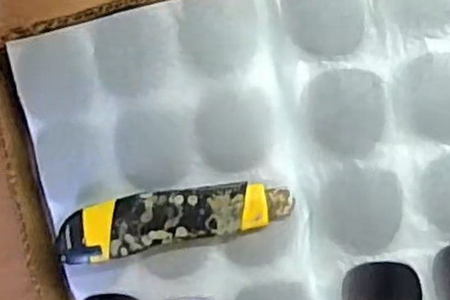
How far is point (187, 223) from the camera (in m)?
0.438
